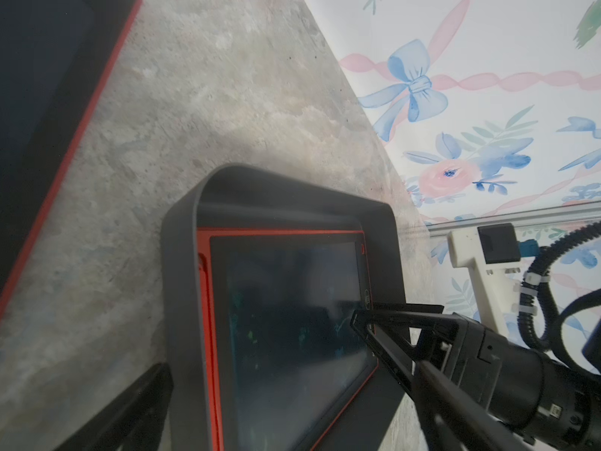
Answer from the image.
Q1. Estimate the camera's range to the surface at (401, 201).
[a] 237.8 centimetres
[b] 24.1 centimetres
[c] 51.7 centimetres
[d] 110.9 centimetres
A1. c

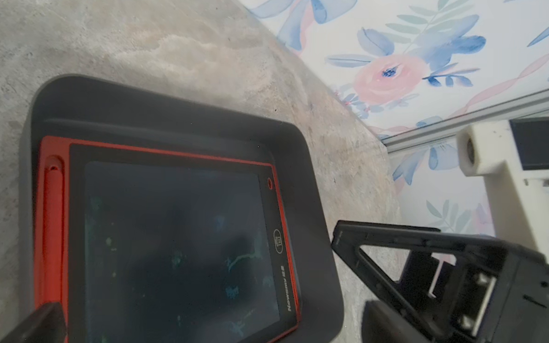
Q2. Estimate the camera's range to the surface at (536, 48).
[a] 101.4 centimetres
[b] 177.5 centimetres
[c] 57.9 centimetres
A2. c

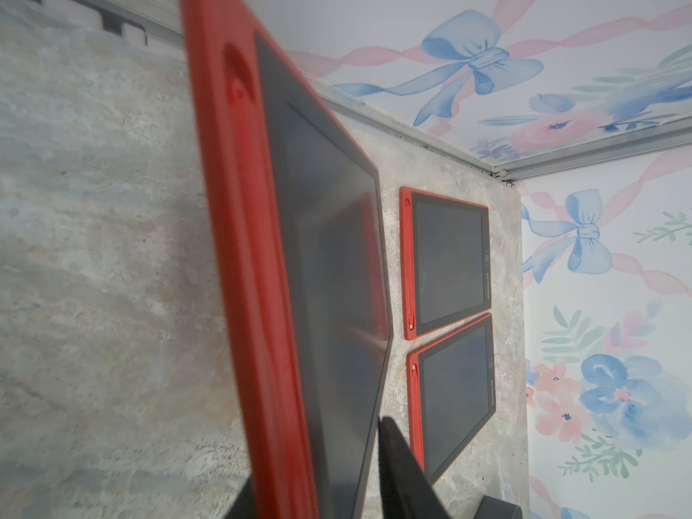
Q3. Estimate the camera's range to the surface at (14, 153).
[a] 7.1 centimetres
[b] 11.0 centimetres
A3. b

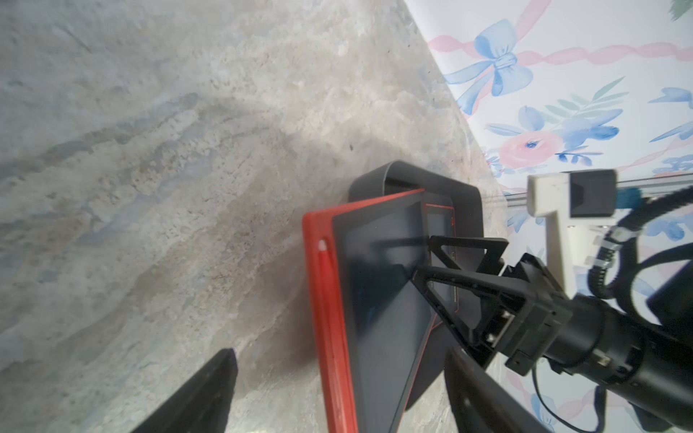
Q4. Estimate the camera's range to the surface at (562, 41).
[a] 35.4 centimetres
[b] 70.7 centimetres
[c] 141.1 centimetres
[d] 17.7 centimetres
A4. a

